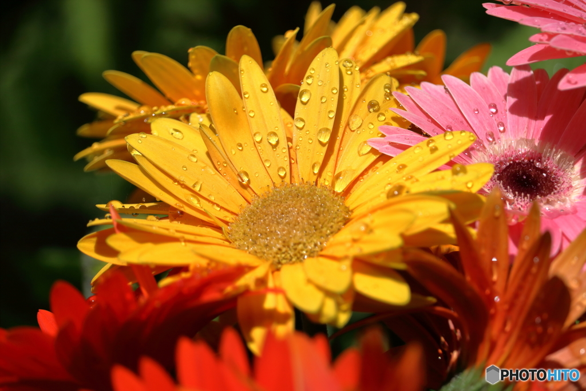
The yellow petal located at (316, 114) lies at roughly 0.196m from the camera.
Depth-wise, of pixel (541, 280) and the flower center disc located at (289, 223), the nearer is pixel (541, 280).
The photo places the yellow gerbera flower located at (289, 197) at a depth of 0.196m.
